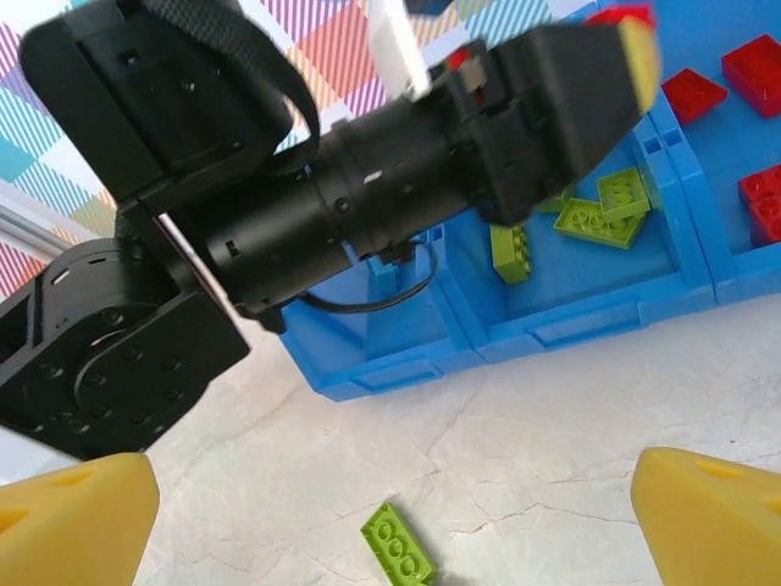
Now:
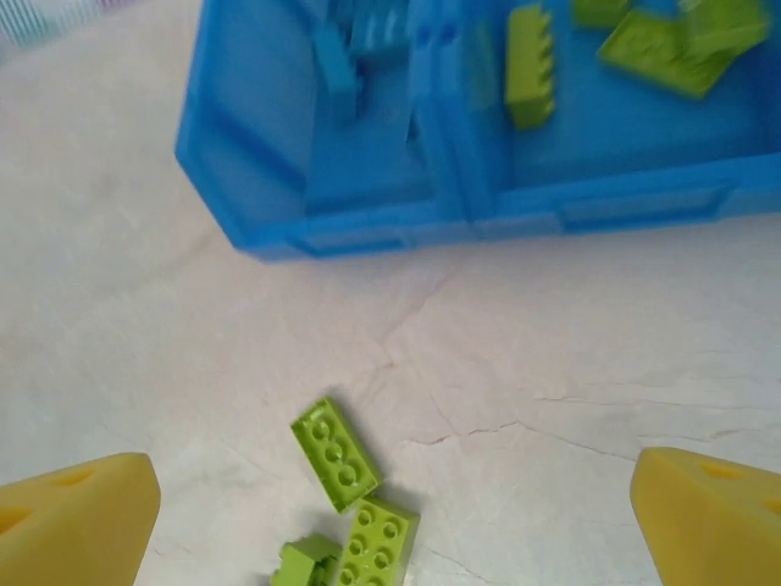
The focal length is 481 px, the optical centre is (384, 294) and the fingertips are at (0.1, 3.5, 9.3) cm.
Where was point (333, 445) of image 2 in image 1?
[395, 543]
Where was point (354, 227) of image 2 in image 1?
[396, 364]
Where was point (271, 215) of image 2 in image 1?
[341, 365]
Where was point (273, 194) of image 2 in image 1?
[341, 351]
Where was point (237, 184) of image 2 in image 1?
[316, 346]
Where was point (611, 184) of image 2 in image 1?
[562, 311]
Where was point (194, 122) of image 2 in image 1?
[289, 308]
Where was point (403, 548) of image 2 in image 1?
out of view
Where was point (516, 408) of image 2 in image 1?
[535, 492]
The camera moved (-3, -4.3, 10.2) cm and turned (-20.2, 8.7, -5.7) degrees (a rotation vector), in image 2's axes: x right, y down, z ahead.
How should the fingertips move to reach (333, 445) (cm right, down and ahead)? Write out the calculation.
Match in image 1: (395, 543)
Lens distortion: small
Without the rotation = (395, 543) rotated by (20.2, -8.7, 5.7) degrees = (309, 352)
Shift in y = 352 - 445 = -93 px
Pixels from centre = 352 - 294 = 58 px
Depth = (focal length × move down - pixels from centre × move ahead) / shift = (481 × (-4.3) - 58 × 10.2) / (-93) = (-2068.3 - 591.6) / (-93) = -2659.9 / (-93) = 28.6 cm
Right of the camera = (x - centre x) × depth / focal length = (333 - 384) × 28.6 / 481 = -3.0 cm
Down from the camera = (y - centre y) × depth / focal length = (445 - 294) × 28.6 / 481 = 9.0 cm
From the fingertips = (right, down, depth) - fingertips = (-3.0, 9.0, 28.6) - (0.1, 3.5, 9.3) = (-3.1, 5.5, 19.3) cm
Between the fingers? no
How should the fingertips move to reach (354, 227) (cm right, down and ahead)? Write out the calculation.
Match in image 1: (396, 364)
Lens distortion: small
Without the rotation = (396, 364) rotated by (20.2, -8.7, 5.7) degrees = (323, 189)
Shift in y = 189 - 227 = -38 px
Pixels from centre = 189 - 294 = -105 px
Depth = (focal length × move down - pixels from centre × move ahead) / shift = (481 × (-4.3) - (-105) × 10.2) / (-38) = (-2068.3 - (-1071)) / (-38) = -997.3 / (-38) = 26.2 cm
Right of the camera = (x - centre x) × depth / focal length = (354 - 384) × 26.2 / 481 = -1.6 cm
Down from the camera = (y - centre y) × depth / focal length = (227 - 294) × 26.2 / 481 = -3.6 cm
From the fingertips = (right, down, depth) - fingertips = (-1.6, -3.6, 26.2) - (0.1, 3.5, 9.3) = (-1.7, -7.1, 16.9) cm
Between the fingers? no
